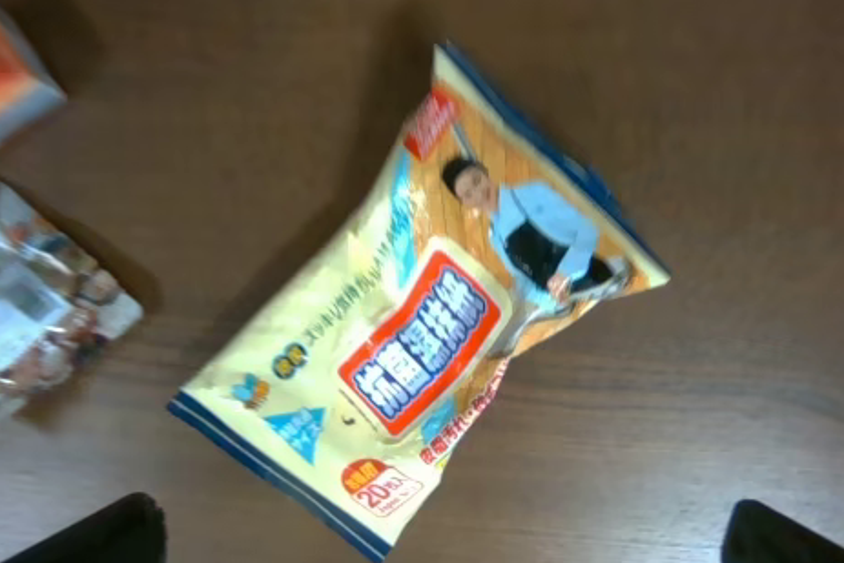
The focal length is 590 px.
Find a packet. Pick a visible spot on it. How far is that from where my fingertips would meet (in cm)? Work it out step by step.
Where the fingertips would meet: pixel (440, 529), depth ≈ 9.5 cm
Packet: pixel (485, 248), depth ≈ 24.3 cm
Forward = object depth - fingertip depth = 24.3 - 9.5 = 14.8 cm
Right of the fingertips ≈ 1.8 cm
Down from the fingertips ≈ -6.1 cm
Total distance = √(forward² + right² + down²) = √(14.8² + 1.8² + (-6.1)²) = 16.1 cm
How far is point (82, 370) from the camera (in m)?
0.32
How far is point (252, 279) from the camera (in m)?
0.31
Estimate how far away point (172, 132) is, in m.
0.30
